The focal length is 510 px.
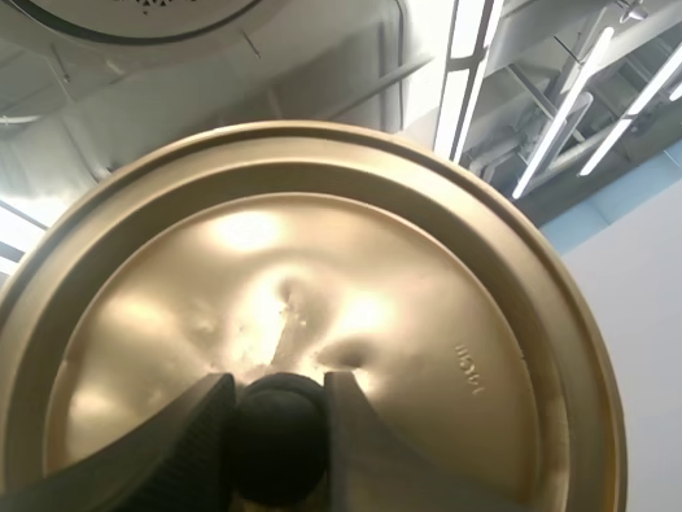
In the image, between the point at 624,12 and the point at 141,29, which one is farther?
the point at 624,12

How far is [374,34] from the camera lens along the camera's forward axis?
1.830 meters

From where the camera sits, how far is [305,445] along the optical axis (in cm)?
11.5

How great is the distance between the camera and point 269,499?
114 millimetres

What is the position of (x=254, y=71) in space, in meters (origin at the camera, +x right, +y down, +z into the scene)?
(-0.301, -0.643, 1.769)

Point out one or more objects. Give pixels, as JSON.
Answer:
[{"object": "lid", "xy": [302, 258]}]

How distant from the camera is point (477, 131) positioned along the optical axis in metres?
4.062

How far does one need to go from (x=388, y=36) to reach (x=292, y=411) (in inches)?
76.70

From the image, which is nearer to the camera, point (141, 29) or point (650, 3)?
point (141, 29)

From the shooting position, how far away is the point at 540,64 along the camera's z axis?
366.6 cm

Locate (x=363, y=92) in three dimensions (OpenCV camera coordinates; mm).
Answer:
(90, -655, 2038)

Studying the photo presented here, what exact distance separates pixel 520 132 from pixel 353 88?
2.849 m

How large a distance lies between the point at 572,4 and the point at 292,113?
1481mm

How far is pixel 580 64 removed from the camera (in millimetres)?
3202

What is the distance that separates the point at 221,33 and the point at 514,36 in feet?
5.251

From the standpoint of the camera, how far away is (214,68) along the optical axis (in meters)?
1.710

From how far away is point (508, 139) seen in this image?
14.439 feet
